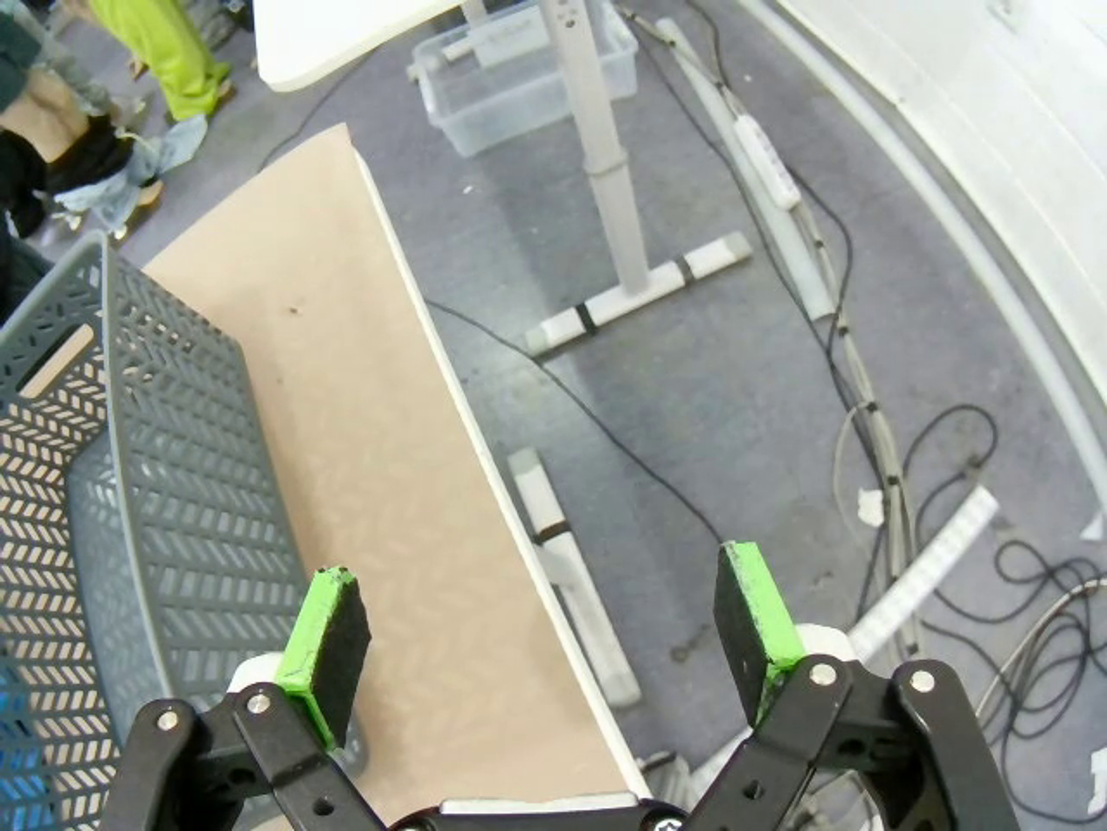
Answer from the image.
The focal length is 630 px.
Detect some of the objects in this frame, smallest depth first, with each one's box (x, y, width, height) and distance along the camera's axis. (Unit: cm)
gray plastic basket: [0, 235, 308, 594], 20.3 cm
black cable: [903, 403, 204, 423], 86.9 cm
white power strip: [692, 485, 306, 315], 98.4 cm
black cable: [630, 17, 252, 466], 111.6 cm
white power strip: [733, 114, 68, 97], 126.3 cm
clear plastic bin: [413, 2, 225, 156], 153.4 cm

